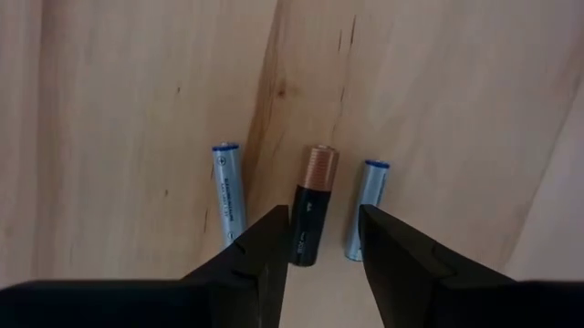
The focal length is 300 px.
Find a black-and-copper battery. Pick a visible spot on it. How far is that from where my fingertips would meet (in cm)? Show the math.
Where the fingertips would meet: at (321, 218), depth: about 11.0 cm
Black-and-copper battery: at (311, 211), depth: about 11.5 cm
Ahead = object depth - fingertip depth = 11.5 - 11.0 = 0.5 cm
Right of the fingertips: about -0.3 cm
Down from the fingertips: about -0.2 cm
Straight-line distance = sqrt(ahead^2 + right^2 + down^2) = sqrt(0.5^2 + (-0.3)^2 + (-0.2)^2) = 0.6 cm
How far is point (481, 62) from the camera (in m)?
0.124
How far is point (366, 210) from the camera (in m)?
0.099
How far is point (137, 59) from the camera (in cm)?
10.8
